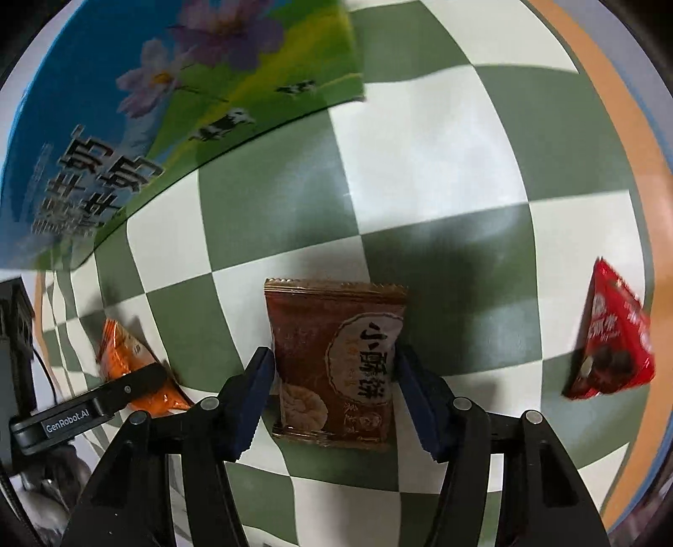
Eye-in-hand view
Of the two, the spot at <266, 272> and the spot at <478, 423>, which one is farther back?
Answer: Looks like the spot at <266, 272>.
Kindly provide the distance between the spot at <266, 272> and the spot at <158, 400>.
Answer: Roughly 13.0 centimeters in a straight line.
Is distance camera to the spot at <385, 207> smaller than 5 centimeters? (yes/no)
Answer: No.
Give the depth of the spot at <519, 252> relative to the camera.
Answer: The camera is 8.8 centimeters from the spot at <519, 252>.
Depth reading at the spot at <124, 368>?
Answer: The spot at <124, 368> sits about 12.4 centimeters away.
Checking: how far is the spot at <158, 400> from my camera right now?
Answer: Approximately 14.1 centimeters.
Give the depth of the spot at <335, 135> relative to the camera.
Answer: It's 10.3 centimeters away.
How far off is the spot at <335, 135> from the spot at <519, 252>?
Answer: Roughly 9.5 centimeters.
